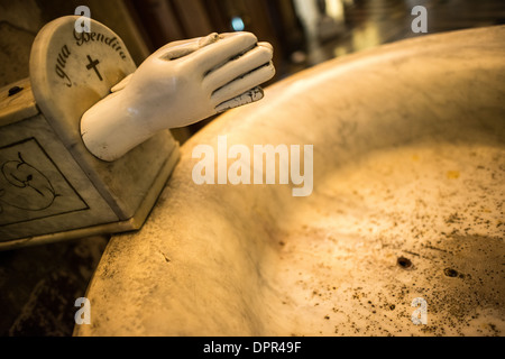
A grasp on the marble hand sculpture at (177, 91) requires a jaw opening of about 8.3 cm.
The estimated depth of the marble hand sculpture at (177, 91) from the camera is 30.5 cm.
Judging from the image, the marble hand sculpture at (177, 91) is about 21.0 cm long.
